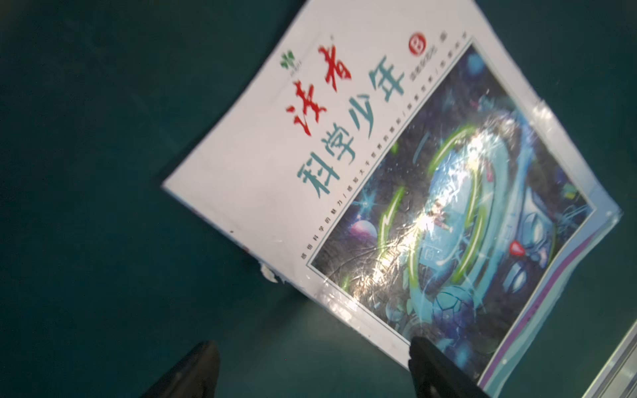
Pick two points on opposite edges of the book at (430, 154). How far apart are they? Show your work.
True size ≈ 19.5 cm
Opposite edges: (319, 303), (507, 53)
Apparent size = √((507 − 319)² + (303 − 53)²) = 313 px
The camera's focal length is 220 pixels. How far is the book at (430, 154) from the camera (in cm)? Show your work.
Depth = focal length × true size ÷ apparent size = 220 × 19.5 ÷ 313 = 13.7 cm
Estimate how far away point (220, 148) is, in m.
0.116
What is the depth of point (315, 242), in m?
0.131
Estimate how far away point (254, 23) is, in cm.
11.7
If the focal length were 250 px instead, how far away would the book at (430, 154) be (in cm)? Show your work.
Depth = focal length × true size ÷ apparent size = 250 × 19.5 ÷ 313 = 15.6 cm
